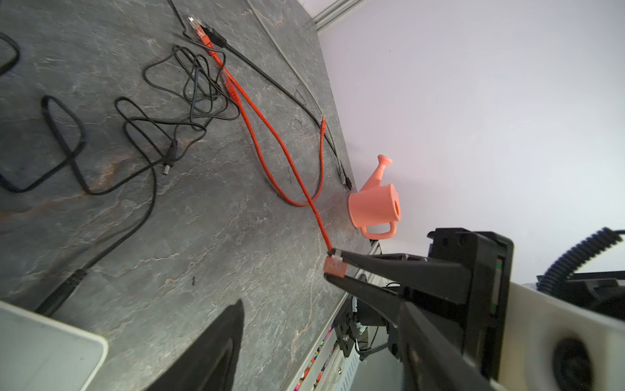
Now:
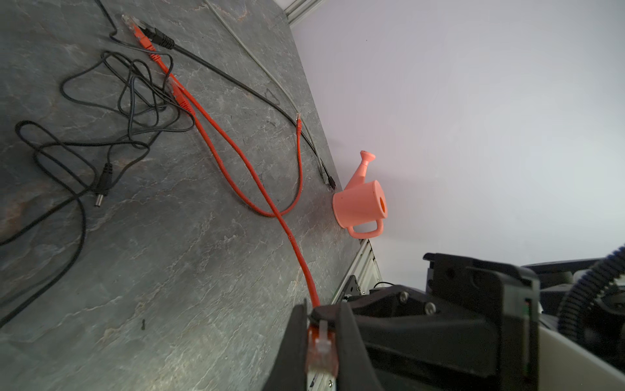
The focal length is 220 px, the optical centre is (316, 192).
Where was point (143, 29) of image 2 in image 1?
[204, 29]
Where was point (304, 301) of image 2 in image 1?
[320, 289]
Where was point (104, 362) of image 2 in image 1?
[165, 305]
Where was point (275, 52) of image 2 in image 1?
[304, 57]
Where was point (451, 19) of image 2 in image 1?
[474, 35]
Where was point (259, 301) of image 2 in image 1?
[283, 281]
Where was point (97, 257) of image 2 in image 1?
[163, 217]
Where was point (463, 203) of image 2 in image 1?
[476, 214]
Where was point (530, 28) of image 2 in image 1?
[552, 48]
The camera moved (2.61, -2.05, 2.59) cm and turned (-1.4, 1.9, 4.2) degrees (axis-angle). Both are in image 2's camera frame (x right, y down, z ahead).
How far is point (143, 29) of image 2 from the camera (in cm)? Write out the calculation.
In image 1: (204, 29)
Lens distortion: small, but non-square pixels can throw off triangulation
Depth ≈ 24.8 cm
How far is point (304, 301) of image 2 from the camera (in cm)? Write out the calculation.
In image 1: (320, 289)
Lens distortion: small, but non-square pixels can throw off triangulation
Depth ≈ 36.2 cm
